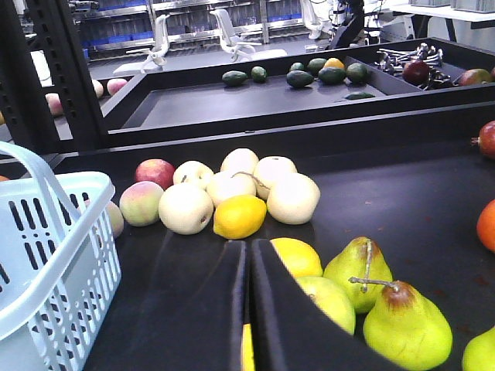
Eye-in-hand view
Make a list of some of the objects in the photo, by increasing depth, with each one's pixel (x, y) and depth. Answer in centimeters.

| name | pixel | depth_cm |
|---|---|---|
| light blue plastic basket | [60, 270] | 34.2 |
| green pear | [403, 325] | 34.3 |
| green apple | [327, 294] | 38.0 |
| green pear | [362, 257] | 41.1 |
| yellow lemon | [298, 256] | 45.7 |
| orange fruit | [486, 222] | 48.4 |
| yellow lemon | [239, 216] | 57.0 |
| green apple | [294, 198] | 57.9 |
| green apple | [184, 208] | 59.2 |
| green apple | [223, 185] | 63.7 |
| green apple | [268, 169] | 66.7 |
| green apple | [192, 171] | 68.8 |
| green apple | [241, 159] | 71.2 |
| green avocado | [297, 79] | 135.4 |
| yellow lemon | [333, 62] | 139.6 |
| green avocado | [231, 78] | 148.7 |

